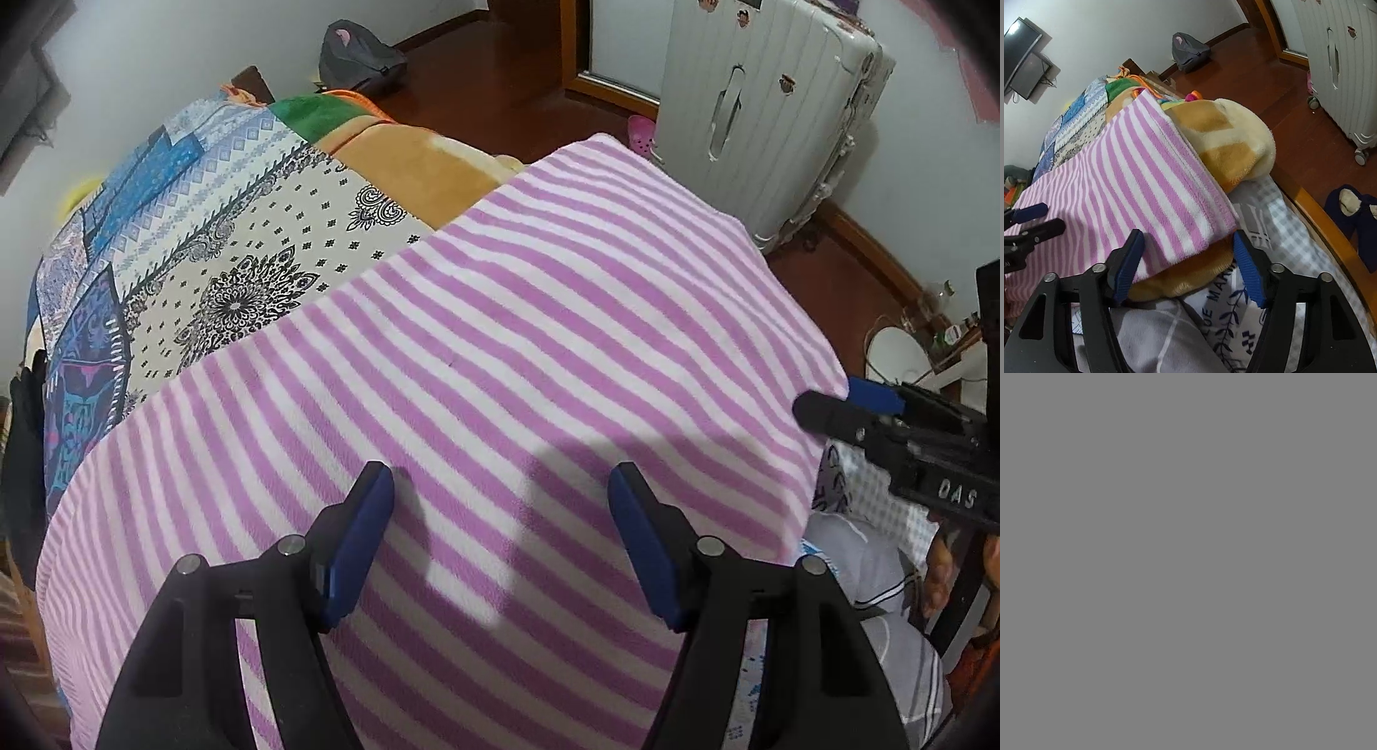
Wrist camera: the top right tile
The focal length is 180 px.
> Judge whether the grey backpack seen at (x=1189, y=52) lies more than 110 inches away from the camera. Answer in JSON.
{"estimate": false}
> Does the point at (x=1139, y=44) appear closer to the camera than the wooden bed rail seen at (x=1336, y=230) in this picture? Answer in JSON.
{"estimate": false}
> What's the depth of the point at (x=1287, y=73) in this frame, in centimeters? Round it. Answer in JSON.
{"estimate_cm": 79}
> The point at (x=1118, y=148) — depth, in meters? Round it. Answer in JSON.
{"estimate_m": 0.17}
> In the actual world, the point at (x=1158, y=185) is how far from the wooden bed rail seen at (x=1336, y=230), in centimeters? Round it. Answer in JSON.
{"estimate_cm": 23}
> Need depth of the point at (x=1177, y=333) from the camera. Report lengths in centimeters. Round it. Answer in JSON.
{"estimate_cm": 9}
